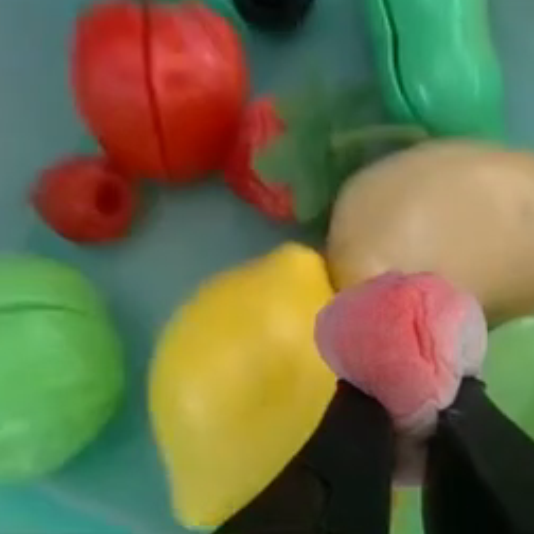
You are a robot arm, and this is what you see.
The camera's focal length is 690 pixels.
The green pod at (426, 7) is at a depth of 16 centimeters.
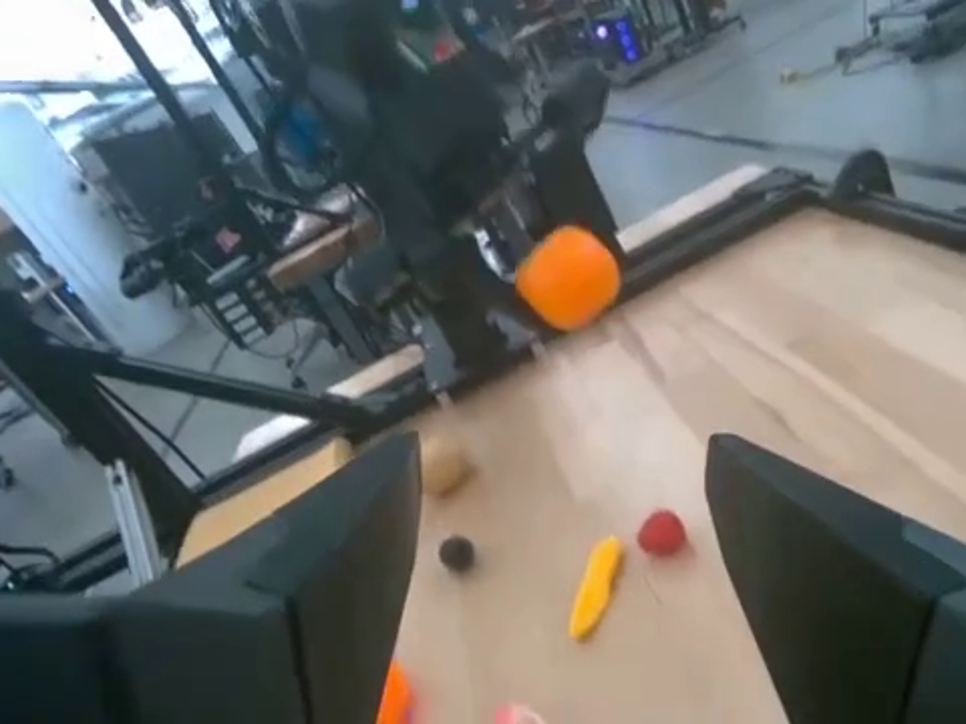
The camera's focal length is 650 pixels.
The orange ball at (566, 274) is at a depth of 34 centimeters.
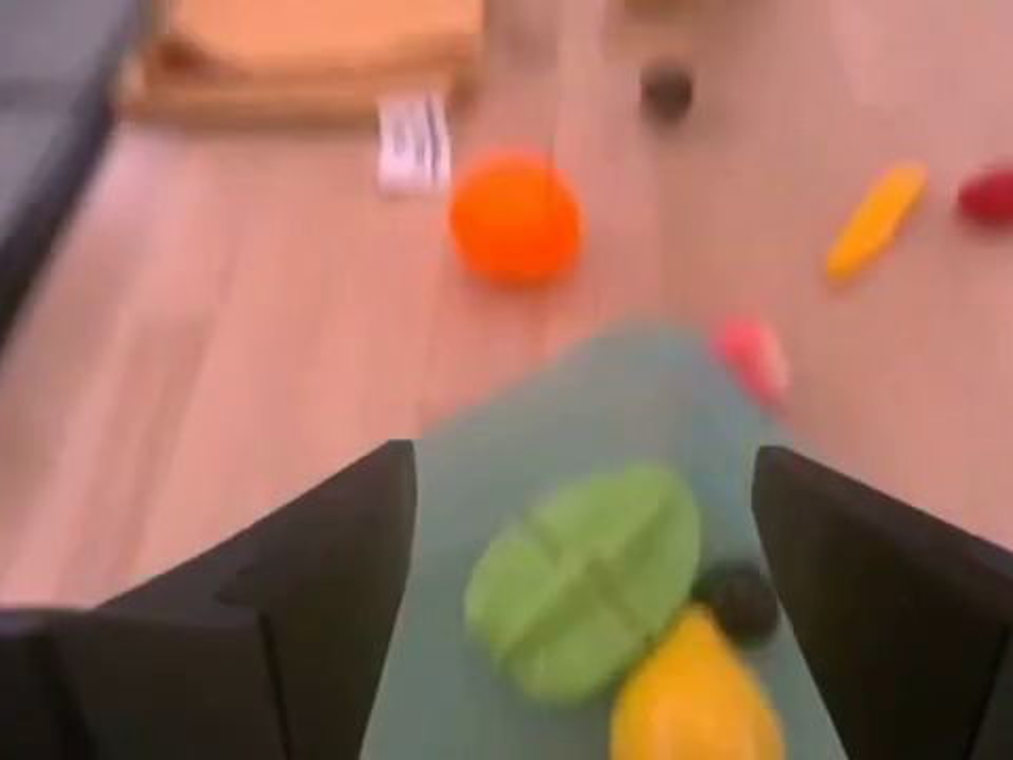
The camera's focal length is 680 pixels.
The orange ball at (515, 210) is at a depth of 26 centimeters.
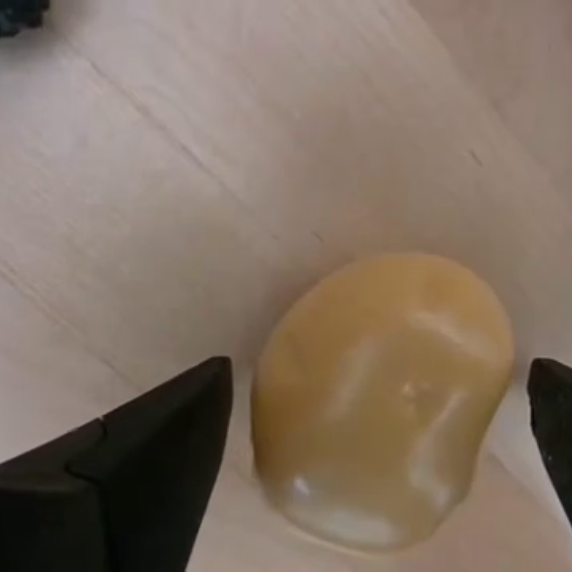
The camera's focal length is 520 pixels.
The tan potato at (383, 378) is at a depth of 8 centimeters.
